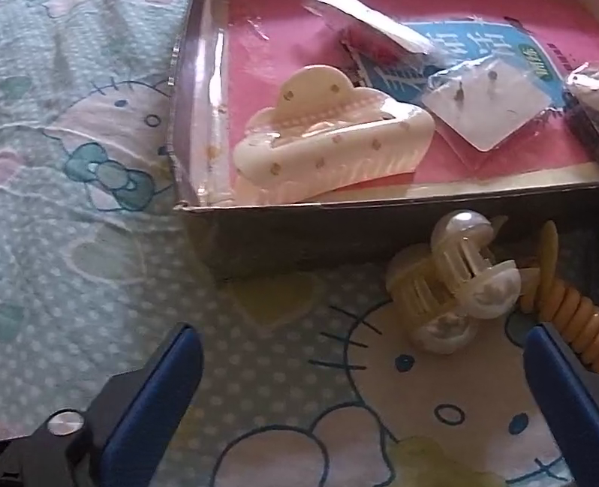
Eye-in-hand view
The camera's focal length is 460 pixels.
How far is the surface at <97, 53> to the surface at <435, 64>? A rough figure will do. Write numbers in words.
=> Nineteen centimetres.
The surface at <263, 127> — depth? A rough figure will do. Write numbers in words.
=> Sixteen centimetres.
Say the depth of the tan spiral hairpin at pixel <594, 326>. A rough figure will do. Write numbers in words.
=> Thirteen centimetres.
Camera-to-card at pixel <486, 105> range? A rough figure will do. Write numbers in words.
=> Nineteen centimetres.
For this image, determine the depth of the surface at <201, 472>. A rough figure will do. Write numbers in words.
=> Twelve centimetres.
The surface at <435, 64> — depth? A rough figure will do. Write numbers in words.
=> Twenty centimetres.
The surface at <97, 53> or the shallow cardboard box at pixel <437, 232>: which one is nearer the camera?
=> The shallow cardboard box at pixel <437, 232>.
